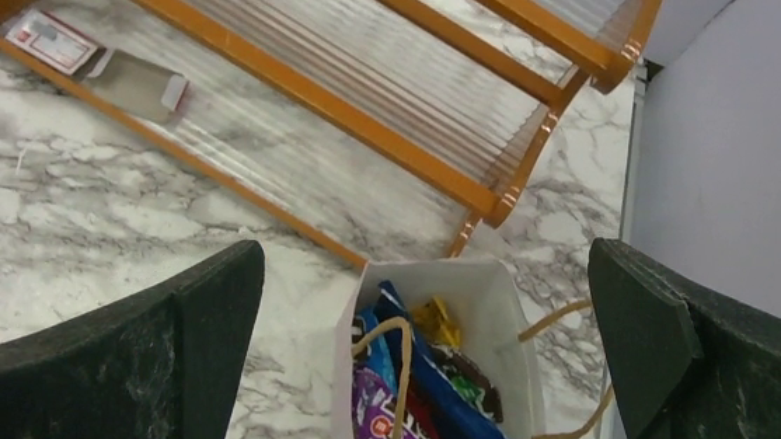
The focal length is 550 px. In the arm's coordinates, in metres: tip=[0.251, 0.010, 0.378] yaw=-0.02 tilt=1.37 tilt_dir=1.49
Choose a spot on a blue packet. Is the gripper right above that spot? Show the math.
Blue packet: pixel (459, 418)
Spot straight below the gripper: (343, 353)
Gap right in the image ≈ 0.074 m
Gap up in the image ≈ -0.029 m
Image right, in the arm's axes = (cos(yaw), sin(yaw)) = (cos(-0.02), sin(-0.02)) = (1.000, -0.020)
Image up, in the arm's axes = (-sin(yaw), cos(yaw)) = (0.020, 1.000)
Move = gap right × image right + gap up × image up = 0.074 × (1.000, -0.020) + (-0.029) × (0.020, 1.000) = (0.073, -0.030) m
Goal = tip + move = (0.251, 0.010) + (0.073, -0.030) = (0.324, -0.020) m
Length of the move = √(0.073² + (-0.030)²) = 0.079 m
Lined up (within 0.02 m)? 0.079 ≥ 0.02, so no
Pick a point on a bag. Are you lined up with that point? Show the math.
Bag: pixel (478, 289)
Spot straight below the gripper: (343, 353)
Gap right in the image ≈ 0.090 m
Gap up in the image ≈ 0.052 m
Image right, in the arm's axes = (cos(yaw), sin(yaw)) = (cos(-0.02), sin(-0.02)) = (1.000, -0.020)
Image up, in the arm's axes = (-sin(yaw), cos(yaw)) = (0.020, 1.000)
Move = gap right × image right + gap up × image up = 0.090 × (1.000, -0.020) + 0.052 × (0.020, 1.000) = (0.091, 0.050) m
Goal = tip + move = (0.251, 0.010) + (0.091, 0.050) = (0.342, 0.060) m
Length of the move = √(0.091² + 0.050²) = 0.104 m
Lined up (within 0.02 m)? 0.104 ≥ 0.02, so no
